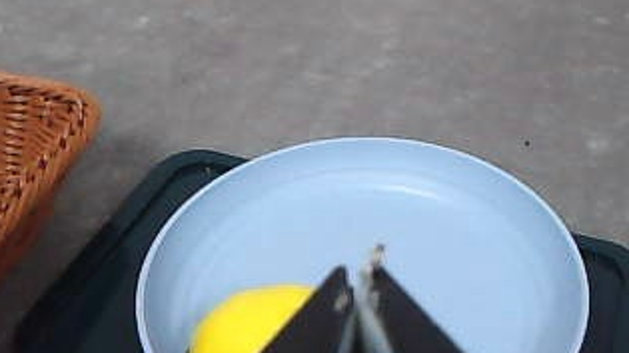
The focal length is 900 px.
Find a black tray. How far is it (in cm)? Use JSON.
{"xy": [76, 340], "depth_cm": 40.7}
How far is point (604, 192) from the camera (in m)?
0.496
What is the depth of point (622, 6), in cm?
66.6
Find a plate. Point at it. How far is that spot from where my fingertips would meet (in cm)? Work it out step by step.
Where the fingertips would meet: at (364, 332), depth: about 12.3 cm
Plate: at (476, 244), depth: about 44.1 cm
Forward = object depth - fingertip depth = 44.1 - 12.3 = 31.8 cm
Right of the fingertips: about 5.7 cm
Down from the fingertips: about 3.3 cm
Distance = sqrt(forward^2 + right^2 + down^2) = sqrt(31.8^2 + 5.7^2 + 3.3^2) = 32.5 cm
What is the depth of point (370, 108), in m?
0.563
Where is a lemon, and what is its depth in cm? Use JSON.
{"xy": [242, 328], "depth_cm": 34.7}
